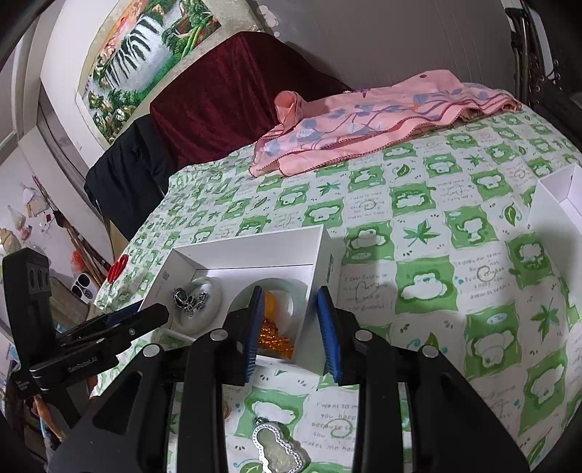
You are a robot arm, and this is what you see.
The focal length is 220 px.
farther from camera (the point at 186,158 vs the point at 165,161): the point at 165,161
the point at 351,218 camera range: 21.0 centimeters
camera depth of the point at 430,75: 38.1 centimeters
depth at the point at 397,82: 47.6 centimeters
camera depth of the point at 382,123: 28.3 centimeters
real distance the point at 186,158 to the point at 108,193: 50.7 centimeters
range to the point at 108,193: 75.2 centimeters
